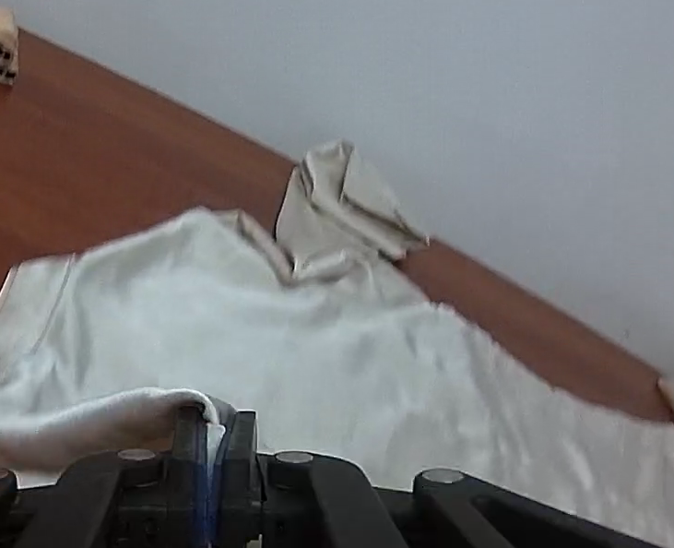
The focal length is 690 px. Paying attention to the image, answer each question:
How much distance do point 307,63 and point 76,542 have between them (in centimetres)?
68.1

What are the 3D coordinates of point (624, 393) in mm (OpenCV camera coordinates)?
(364, 147, 798)

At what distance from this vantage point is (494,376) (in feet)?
1.935

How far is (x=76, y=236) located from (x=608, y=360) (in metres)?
0.687

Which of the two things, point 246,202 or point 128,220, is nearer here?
point 128,220

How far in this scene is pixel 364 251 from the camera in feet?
2.193

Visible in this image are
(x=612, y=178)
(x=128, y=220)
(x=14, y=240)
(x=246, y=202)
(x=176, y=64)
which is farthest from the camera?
(x=612, y=178)

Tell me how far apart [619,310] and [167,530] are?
2.937 feet

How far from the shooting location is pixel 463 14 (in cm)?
68.1

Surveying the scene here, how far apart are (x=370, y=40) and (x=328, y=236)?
0.218 m

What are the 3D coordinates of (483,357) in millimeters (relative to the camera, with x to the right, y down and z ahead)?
(130, 73, 592)

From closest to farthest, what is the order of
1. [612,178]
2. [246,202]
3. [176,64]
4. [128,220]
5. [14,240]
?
1. [14,240]
2. [128,220]
3. [246,202]
4. [176,64]
5. [612,178]

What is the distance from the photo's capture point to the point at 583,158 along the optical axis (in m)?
0.772

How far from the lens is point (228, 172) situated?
0.648 m

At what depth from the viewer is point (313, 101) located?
2.384 ft

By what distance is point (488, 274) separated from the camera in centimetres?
81.8

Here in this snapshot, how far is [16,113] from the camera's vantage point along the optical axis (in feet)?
1.705

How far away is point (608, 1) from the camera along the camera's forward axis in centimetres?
67.3

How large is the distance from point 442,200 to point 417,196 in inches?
1.20

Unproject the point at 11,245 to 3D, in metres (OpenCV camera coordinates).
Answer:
(-0.207, -0.018, 0.402)

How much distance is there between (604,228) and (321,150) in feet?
1.244

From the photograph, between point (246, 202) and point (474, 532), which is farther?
point (246, 202)

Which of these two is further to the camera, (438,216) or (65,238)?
(438,216)
